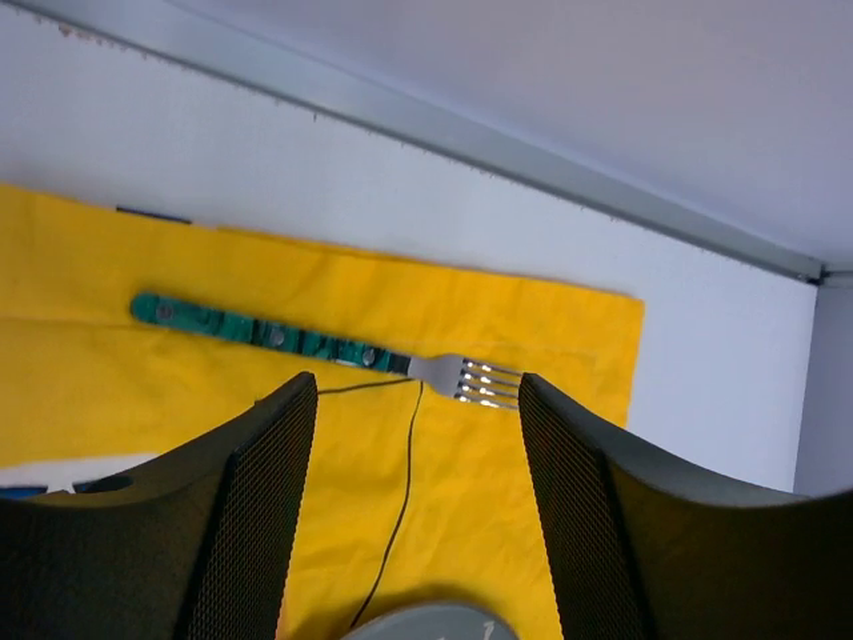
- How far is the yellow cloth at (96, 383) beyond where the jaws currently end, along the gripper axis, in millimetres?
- 26 mm
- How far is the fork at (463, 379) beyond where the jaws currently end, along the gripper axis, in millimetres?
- 84 mm
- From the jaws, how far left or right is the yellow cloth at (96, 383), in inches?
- left: 4.7 in
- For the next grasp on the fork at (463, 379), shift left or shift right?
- right
